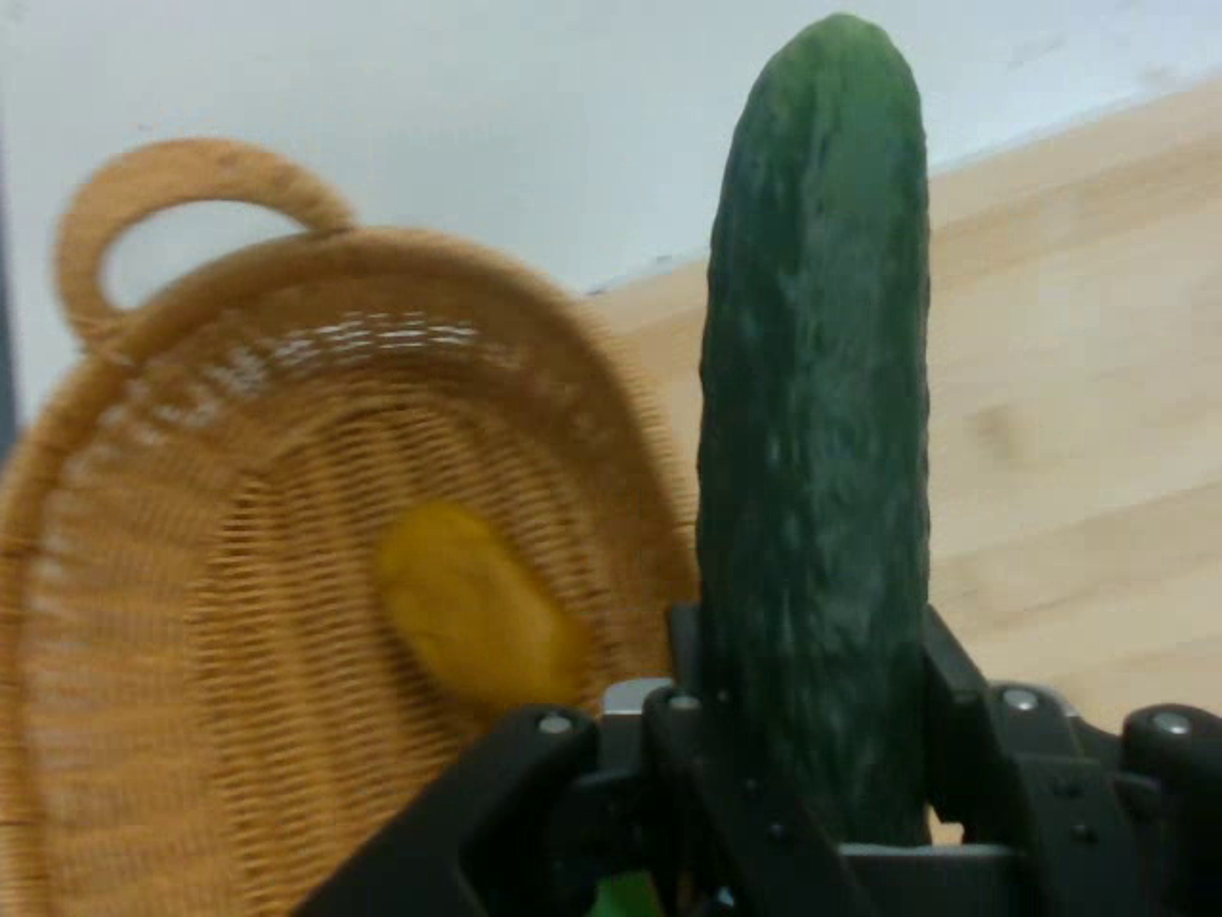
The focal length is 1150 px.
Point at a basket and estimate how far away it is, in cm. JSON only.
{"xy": [212, 631], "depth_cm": 44.7}
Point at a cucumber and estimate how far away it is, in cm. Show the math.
Pixel: (818, 421)
Edge pixels: (701, 430), (927, 430)
Span in the image = 927 - 701 = 226 px
Physical span ≈ 3.0 cm
Depth = focal length × physical span / span in the image = 1150 × 3.0 / 226 = 15.3 cm
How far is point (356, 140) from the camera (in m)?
0.510
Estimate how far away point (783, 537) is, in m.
0.146
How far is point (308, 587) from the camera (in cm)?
44.5
